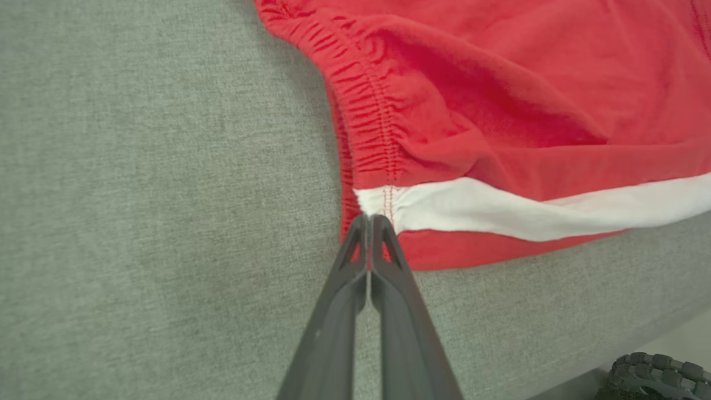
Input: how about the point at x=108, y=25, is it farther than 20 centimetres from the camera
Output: No
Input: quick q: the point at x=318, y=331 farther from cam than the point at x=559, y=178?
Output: No
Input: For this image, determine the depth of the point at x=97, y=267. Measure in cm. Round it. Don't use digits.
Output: Ten centimetres
